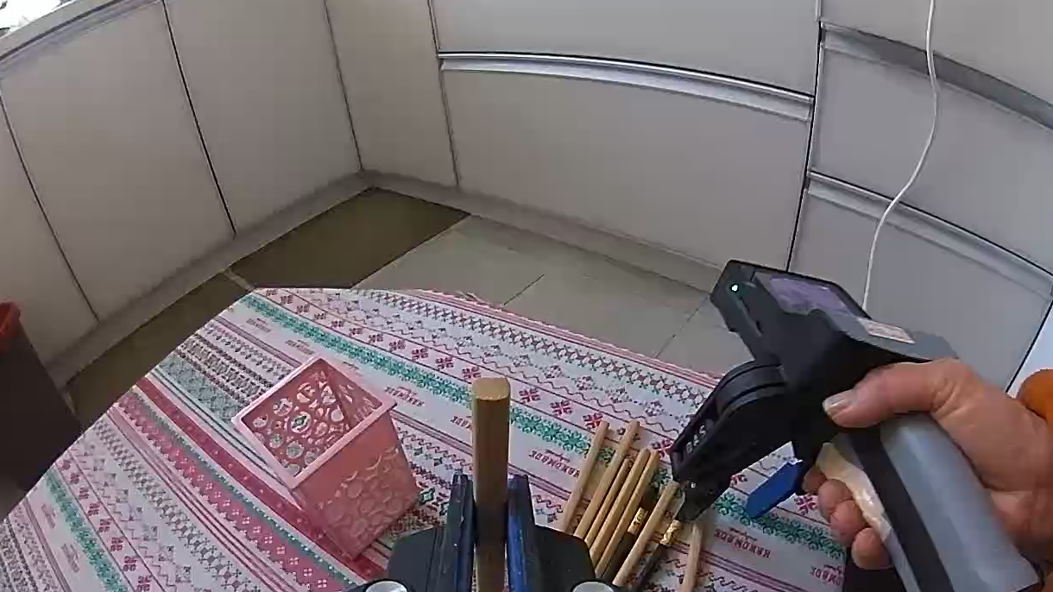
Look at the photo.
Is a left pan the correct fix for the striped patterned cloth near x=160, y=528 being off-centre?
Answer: yes
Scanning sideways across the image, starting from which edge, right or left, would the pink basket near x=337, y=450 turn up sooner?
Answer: left
